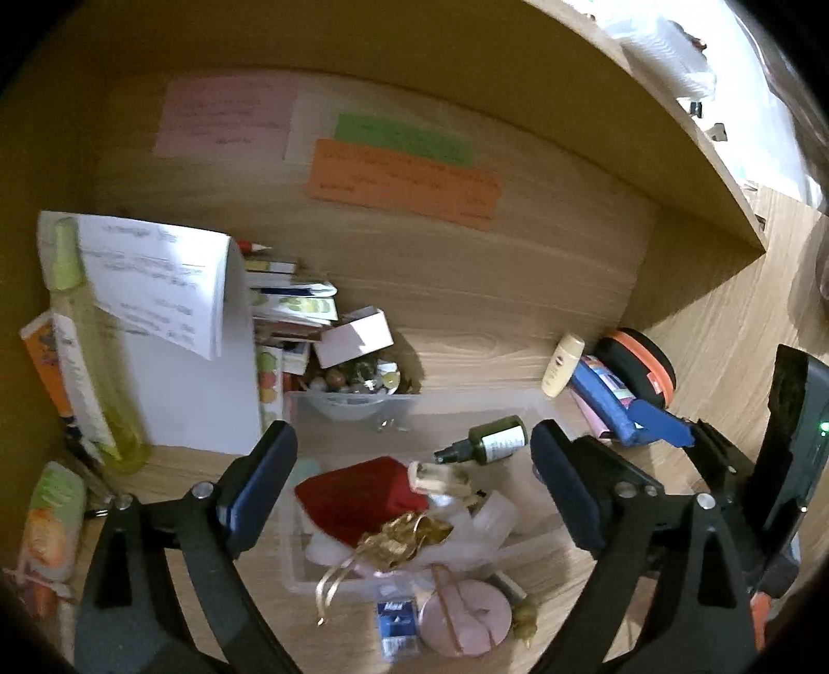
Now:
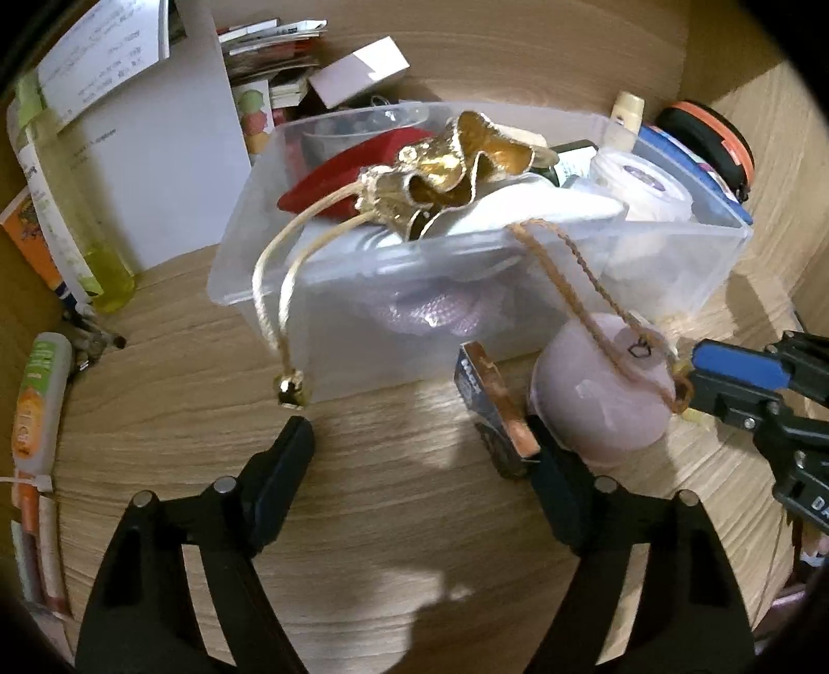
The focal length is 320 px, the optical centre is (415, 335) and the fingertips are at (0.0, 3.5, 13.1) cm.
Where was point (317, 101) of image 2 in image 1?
[316, 363]
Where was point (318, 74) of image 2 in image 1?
[320, 340]
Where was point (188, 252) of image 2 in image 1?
[197, 449]
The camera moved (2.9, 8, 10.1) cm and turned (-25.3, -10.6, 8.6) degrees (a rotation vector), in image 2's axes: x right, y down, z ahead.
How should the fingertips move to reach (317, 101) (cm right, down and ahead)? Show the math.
Match in image 1: (316, 363)
Lens distortion: too large to triangulate
Estimated depth ≈ 18.9 cm
Right of the camera ≈ -7.5 cm
Down from the camera ≈ -18.0 cm
Offset = (right, down, depth) − fingertips = (-7.5, -18.0, 18.9) − (0.0, 3.5, 13.1) = (-7.5, -21.5, 5.8) cm
Between the fingers? no
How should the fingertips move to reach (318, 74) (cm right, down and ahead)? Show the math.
Match in image 1: (320, 340)
Lens distortion: too large to triangulate
Estimated depth ≈ 17.1 cm
Right of the camera ≈ -7.2 cm
Down from the camera ≈ -19.5 cm
Offset = (right, down, depth) − fingertips = (-7.2, -19.5, 17.1) − (0.0, 3.5, 13.1) = (-7.2, -23.0, 4.0) cm
Between the fingers? no
